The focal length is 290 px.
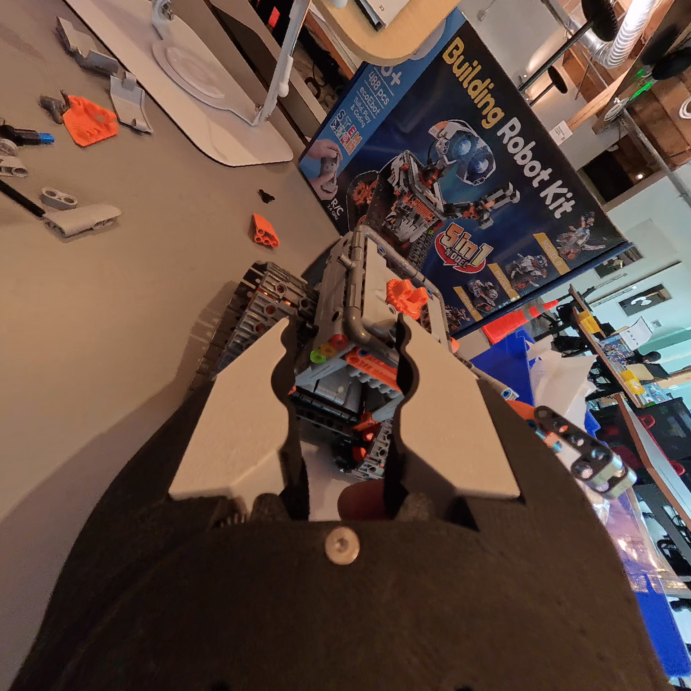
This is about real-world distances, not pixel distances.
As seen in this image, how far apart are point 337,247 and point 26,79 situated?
25.4cm

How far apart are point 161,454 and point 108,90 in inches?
13.44

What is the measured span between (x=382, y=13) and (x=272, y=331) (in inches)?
11.86

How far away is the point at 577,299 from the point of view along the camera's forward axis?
13.925 feet

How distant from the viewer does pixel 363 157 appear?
35.3cm

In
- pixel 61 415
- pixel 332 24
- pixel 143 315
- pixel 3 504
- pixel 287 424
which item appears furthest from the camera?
pixel 332 24

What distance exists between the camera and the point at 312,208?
0.384 m

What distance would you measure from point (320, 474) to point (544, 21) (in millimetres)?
7958

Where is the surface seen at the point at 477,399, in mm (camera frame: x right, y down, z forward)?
(39, 16, 85)

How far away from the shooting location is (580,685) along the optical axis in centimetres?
3.7

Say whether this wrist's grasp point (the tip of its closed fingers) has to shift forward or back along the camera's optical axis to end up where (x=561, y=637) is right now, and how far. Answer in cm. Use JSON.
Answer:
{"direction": "back", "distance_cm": 11.2}

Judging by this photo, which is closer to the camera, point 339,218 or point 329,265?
point 329,265

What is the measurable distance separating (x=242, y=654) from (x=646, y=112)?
8145mm

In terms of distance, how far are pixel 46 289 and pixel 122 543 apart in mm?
174

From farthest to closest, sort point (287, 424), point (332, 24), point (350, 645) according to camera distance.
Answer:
point (332, 24) > point (287, 424) > point (350, 645)

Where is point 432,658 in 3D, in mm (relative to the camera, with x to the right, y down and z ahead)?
(12, 41, 38)

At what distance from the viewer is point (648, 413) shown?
7.479 feet

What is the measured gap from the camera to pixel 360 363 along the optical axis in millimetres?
142

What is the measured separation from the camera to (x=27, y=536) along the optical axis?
117mm

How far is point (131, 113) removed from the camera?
0.250m

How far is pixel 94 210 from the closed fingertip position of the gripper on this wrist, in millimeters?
181

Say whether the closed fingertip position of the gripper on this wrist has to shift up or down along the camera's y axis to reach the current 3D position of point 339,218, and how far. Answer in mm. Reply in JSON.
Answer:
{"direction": "up", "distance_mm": 156}

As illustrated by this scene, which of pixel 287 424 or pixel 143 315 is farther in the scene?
pixel 143 315

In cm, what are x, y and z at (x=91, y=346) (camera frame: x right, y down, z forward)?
(-14.0, 0.0, 16.0)

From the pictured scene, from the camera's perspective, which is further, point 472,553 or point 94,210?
point 94,210

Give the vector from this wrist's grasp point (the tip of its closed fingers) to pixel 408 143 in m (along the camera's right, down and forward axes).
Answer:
(0.070, -0.210, 0.170)

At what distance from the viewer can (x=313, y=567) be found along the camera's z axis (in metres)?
0.047
